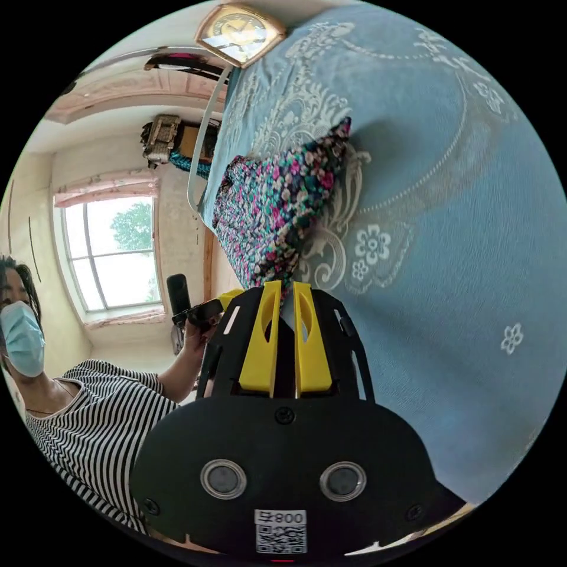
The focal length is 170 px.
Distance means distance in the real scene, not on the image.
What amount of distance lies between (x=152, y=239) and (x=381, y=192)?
3.876 meters

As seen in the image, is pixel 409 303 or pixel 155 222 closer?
pixel 409 303

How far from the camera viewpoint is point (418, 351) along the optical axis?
13.0cm

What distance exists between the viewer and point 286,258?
249 mm

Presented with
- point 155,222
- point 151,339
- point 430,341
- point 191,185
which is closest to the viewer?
point 430,341

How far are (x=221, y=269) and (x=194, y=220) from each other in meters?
1.167

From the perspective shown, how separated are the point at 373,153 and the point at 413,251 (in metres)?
0.117

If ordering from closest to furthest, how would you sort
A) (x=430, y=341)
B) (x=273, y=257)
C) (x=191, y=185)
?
(x=430, y=341), (x=273, y=257), (x=191, y=185)

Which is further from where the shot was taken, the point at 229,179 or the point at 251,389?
the point at 229,179

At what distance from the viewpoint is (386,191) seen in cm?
13.4

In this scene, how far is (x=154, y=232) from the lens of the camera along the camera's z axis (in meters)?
2.528

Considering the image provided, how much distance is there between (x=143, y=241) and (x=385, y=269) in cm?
398.2

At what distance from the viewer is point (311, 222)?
213 mm

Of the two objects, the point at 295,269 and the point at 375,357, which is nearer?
the point at 375,357

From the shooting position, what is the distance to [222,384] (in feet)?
0.191

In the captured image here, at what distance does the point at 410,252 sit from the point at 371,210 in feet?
0.197

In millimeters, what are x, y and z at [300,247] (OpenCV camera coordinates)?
(23, -63, 249)

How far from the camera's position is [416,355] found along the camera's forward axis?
0.131 meters

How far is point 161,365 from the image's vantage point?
123.81 inches

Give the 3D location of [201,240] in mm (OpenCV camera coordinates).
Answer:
(-1803, -1036, 3184)

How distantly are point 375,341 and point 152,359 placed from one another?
487.1cm

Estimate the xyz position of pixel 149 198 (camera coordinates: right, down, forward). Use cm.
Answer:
(-254.6, -168.5, 218.4)

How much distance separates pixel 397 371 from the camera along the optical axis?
147 mm
